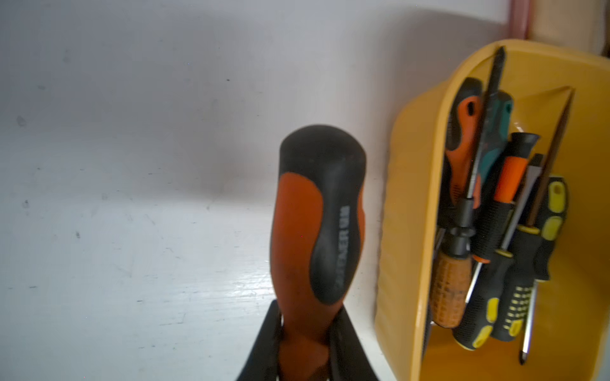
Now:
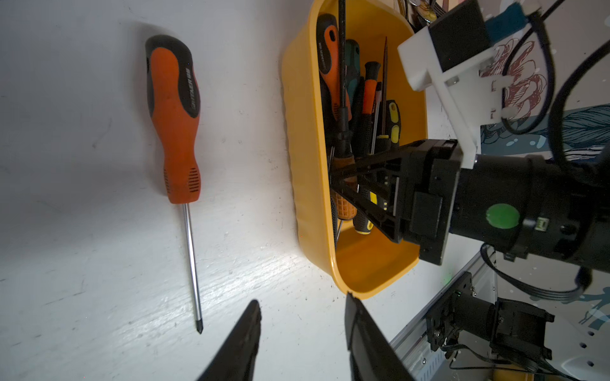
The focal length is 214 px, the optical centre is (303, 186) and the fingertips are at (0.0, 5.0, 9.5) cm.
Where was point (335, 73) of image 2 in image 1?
[464, 152]
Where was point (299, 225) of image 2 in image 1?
[378, 310]
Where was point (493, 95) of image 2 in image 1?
out of view
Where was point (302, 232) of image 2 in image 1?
[380, 322]
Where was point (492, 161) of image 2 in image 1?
out of view
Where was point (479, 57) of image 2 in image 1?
out of view
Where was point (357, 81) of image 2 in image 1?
[499, 153]
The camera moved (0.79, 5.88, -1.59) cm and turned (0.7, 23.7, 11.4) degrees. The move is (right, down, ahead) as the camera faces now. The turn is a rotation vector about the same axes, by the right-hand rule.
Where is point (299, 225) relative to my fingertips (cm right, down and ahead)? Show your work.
Match in image 1: (378, 310)
Lens distortion: small
Corrected for the turn = (378, 310) rotated by (-0.7, -23.7, -11.4) degrees = (309, 296)
Disparity in y = 296 - 225 = 71 px
Pixels from centre = 296 - 186 = 110 px
Depth = (focal length * move down - pixels from centre * move ahead) / disparity = (214 * 5.88 - 110 * (-1.59)) / 71 = (1258.32 - (-174.9)) / 71 = 1433.22 / 71 = 20.2 cm
Right of the camera: about -0.4 cm
Down from the camera: about 3.4 cm
From the fingertips = (right, down, depth) - fingertips = (-0.4, 3.4, 20.2) - (0.0, 5.0, 9.5) = (-0.4, -1.6, 10.7) cm
Between the fingers? no
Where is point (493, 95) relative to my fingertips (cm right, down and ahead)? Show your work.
Match in image 1: out of view, so can't triangulate
Depth by eye: about 13.3 cm
Right of the camera: about 11.9 cm
Down from the camera: about -5.3 cm
From the fingertips = (right, down, depth) - fingertips = (11.9, -5.3, 13.3) - (0.0, 5.0, 9.5) = (11.9, -10.3, 3.8) cm
Between the fingers? no
